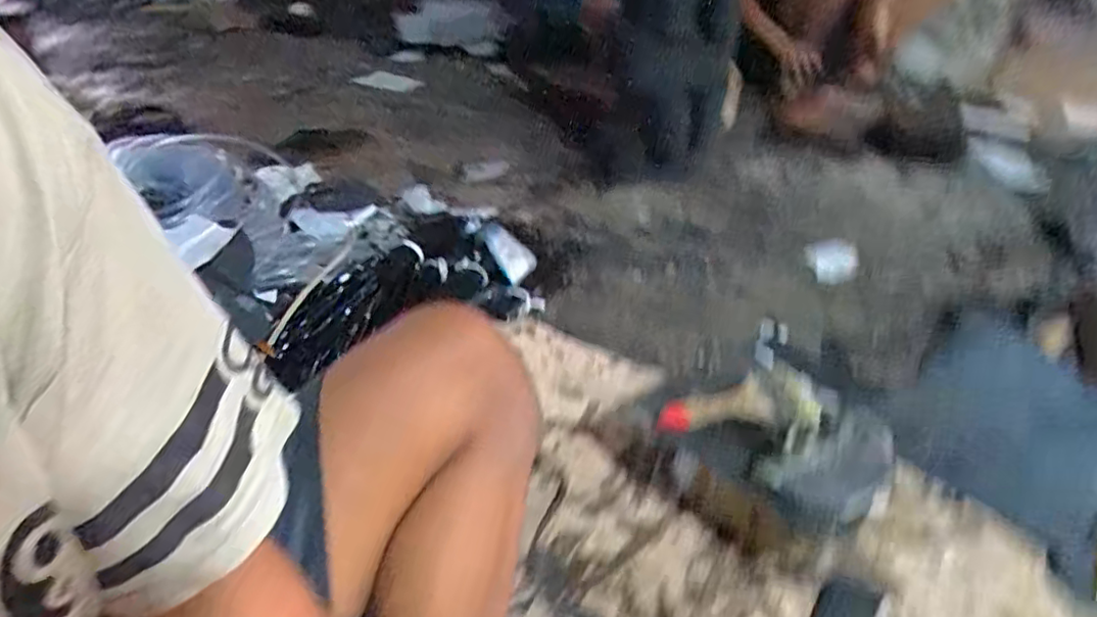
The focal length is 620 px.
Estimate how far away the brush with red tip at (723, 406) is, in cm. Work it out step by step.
Opposite edges: (658, 415), (776, 406)
Actual span: about 12.8 cm
Span in pixels = sqrt((776 - 658)^2 + (415 - 406)^2) = 118 px
Distance from the camera = focal length * actual span / span in pixels = 620 * 12.8 / 118 = 67.3 cm
